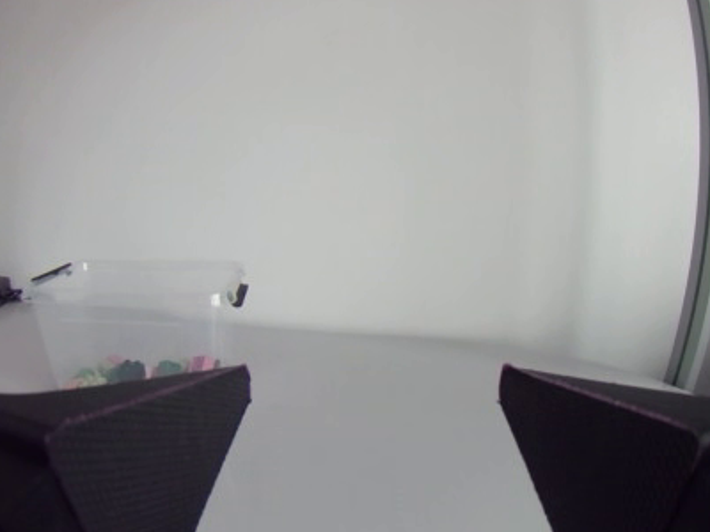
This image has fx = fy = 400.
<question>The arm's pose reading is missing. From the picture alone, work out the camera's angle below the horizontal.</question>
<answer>11 deg</answer>
